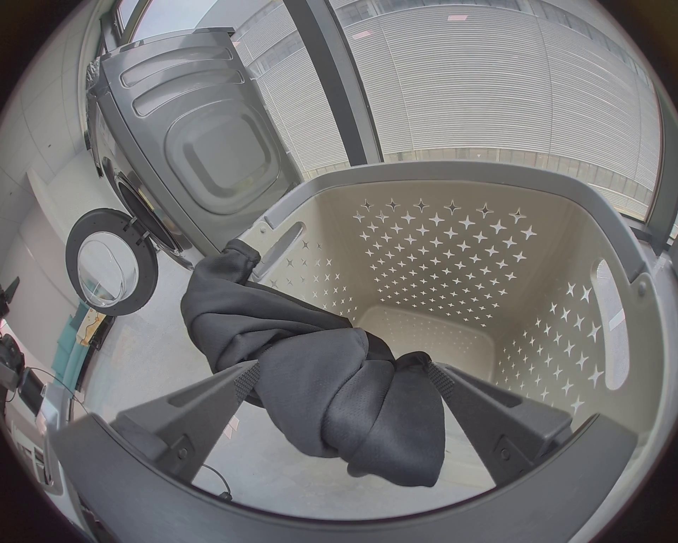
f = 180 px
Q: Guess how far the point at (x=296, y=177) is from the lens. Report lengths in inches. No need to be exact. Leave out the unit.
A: 21
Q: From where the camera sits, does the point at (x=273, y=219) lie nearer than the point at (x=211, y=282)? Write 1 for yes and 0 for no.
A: 0
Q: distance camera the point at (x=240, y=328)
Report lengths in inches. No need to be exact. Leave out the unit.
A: 5
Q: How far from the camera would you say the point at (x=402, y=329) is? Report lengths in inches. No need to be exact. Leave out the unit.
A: 16
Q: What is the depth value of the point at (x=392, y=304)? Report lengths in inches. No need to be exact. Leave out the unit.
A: 18
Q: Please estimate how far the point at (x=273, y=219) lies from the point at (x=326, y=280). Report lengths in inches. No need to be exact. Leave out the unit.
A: 6
